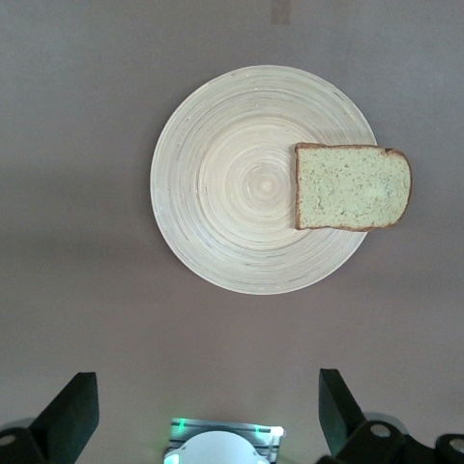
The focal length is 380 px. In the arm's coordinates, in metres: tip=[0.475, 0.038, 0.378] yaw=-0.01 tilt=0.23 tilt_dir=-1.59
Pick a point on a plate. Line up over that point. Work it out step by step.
Plate: at (223, 164)
Going straight down, the gripper lands at: (226, 196)
Offset right in the picture ≈ -0.002 m
Offset up in the picture ≈ 0.043 m
Picture right, in the arm's axes = (cos(yaw), sin(yaw)) = (cos(-0.01), sin(-0.01)) = (1.000, -0.010)
Picture up, in the arm's axes = (-sin(yaw), cos(yaw)) = (0.010, 1.000)
Move = offset right × picture right + offset up × picture up = -0.002 × (1.000, -0.010) + 0.043 × (0.010, 1.000) = (-0.002, 0.043) m
New position = tip + move = (0.475, 0.038) + (-0.002, 0.043) = (0.473, 0.081) m
Length of the move = √((-0.002)² + 0.043²) = 0.043 m
Lined up before the move (within 0.02 m)? 0.043 ≥ 0.02, so no
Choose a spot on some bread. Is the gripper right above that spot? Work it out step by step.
Bread: at (354, 188)
Going straight down, the gripper lands at: (226, 196)
Offset right in the picture ≈ 0.166 m
Offset up in the picture ≈ 0.015 m
Picture right, in the arm's axes = (cos(yaw), sin(yaw)) = (cos(-0.01), sin(-0.01)) = (1.000, -0.010)
Picture up, in the arm's axes = (-sin(yaw), cos(yaw)) = (0.010, 1.000)
Move = offset right × picture right + offset up × picture up = 0.166 × (1.000, -0.010) + 0.015 × (0.010, 1.000) = (0.166, 0.013) m
New position = tip + move = (0.475, 0.038) + (0.166, 0.013) = (0.641, 0.051) m
Length of the move = √(0.166² + 0.013²) = 0.167 m
Lined up (within 0.02 m)? 0.167 ≥ 0.02, so no
